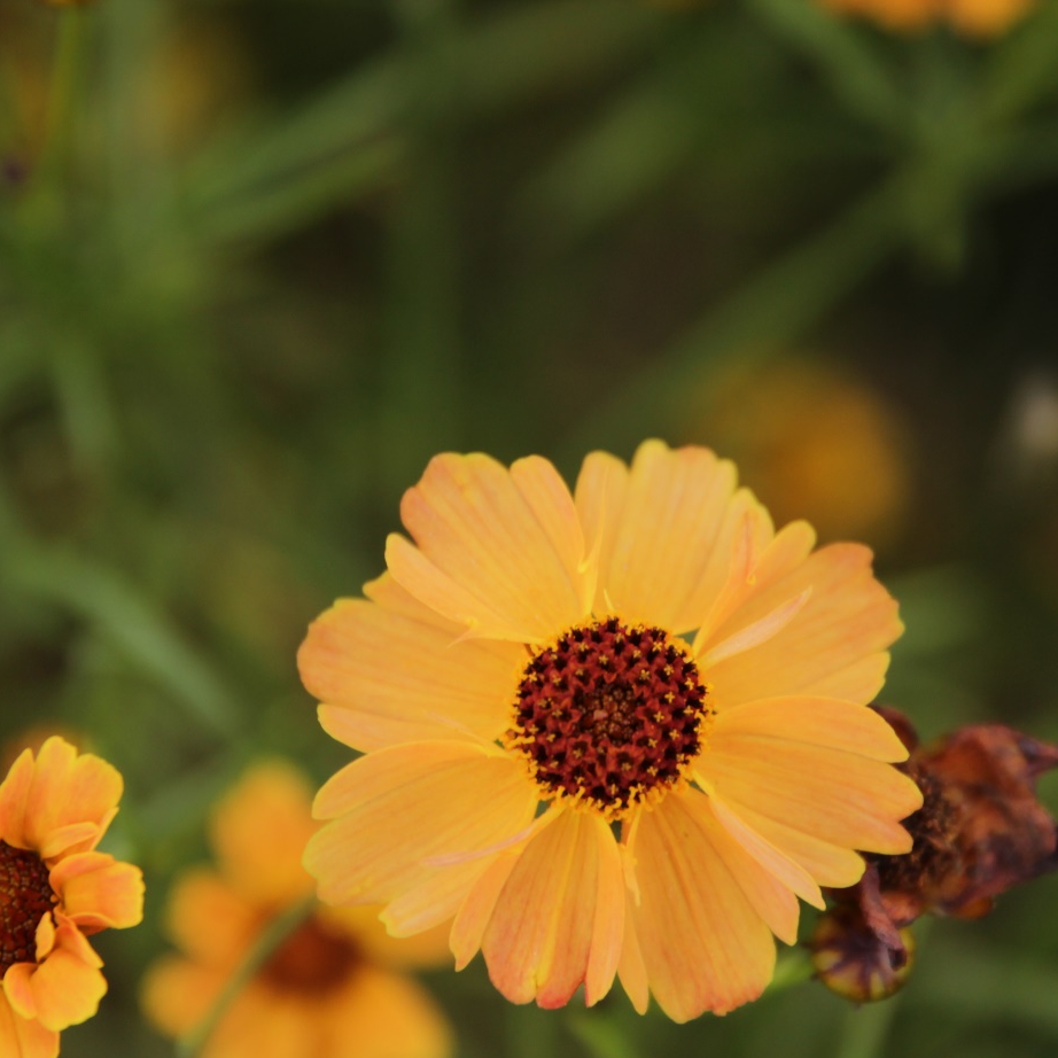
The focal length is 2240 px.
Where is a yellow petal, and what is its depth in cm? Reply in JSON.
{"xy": [412, 817], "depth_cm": 13.3}
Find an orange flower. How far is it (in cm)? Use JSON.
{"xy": [605, 726], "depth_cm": 13.4}
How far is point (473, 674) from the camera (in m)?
0.14
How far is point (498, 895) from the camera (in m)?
0.13
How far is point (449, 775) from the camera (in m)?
0.14
